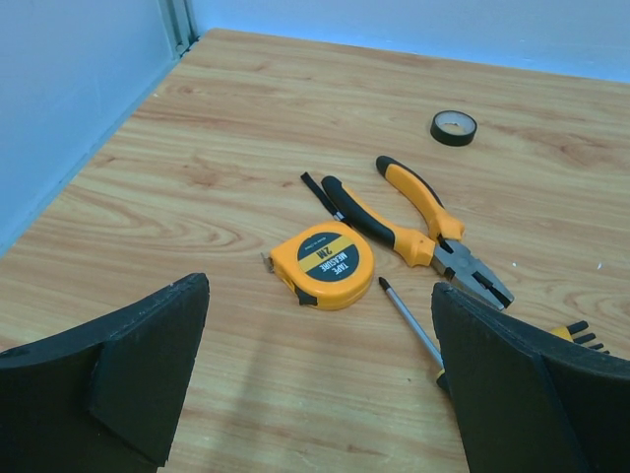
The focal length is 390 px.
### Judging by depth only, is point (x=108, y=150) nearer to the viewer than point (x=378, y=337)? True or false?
false

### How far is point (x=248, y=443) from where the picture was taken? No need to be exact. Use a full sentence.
From the look of it, point (x=248, y=443) is 0.20 meters from the camera.

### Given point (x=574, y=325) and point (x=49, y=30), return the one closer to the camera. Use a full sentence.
Between point (x=49, y=30) and point (x=574, y=325), the nearer to the camera turns out to be point (x=574, y=325).

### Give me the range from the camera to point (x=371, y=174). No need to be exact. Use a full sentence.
Relative to the camera, point (x=371, y=174) sits at a depth of 0.33 meters.

